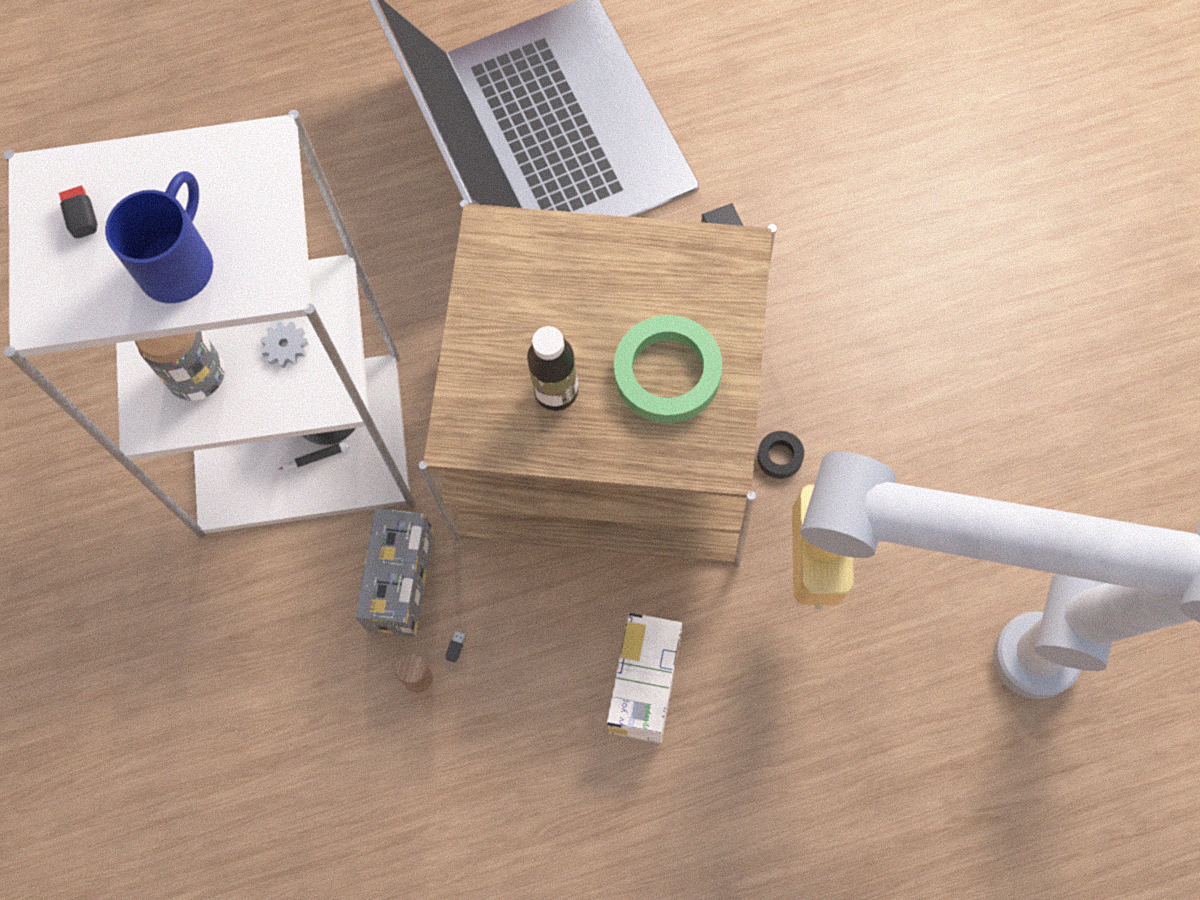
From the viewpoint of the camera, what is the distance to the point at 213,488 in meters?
1.810

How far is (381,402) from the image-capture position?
1.841 meters

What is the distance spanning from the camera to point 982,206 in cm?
192.0

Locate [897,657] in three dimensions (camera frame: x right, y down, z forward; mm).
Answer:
(352, 245, 1725)

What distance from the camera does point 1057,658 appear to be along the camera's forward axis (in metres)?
1.543

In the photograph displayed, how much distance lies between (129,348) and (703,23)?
3.053ft

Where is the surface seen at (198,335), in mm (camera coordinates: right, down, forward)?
(-403, -115, 1467)

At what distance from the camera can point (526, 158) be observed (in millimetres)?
1952

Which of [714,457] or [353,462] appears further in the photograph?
[353,462]

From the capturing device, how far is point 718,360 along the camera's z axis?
5.041 feet

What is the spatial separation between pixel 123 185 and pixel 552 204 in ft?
2.353

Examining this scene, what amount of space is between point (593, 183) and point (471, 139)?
17.5 cm

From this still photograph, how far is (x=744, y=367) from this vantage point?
1.559 metres

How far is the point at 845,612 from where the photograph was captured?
1.745 m

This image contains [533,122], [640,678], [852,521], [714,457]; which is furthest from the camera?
[533,122]

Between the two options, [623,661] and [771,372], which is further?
[771,372]

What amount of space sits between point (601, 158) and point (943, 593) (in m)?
0.723

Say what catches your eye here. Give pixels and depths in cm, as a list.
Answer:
- cylinder (413,672): 167.5 cm
- jar (184,364): 146.3 cm
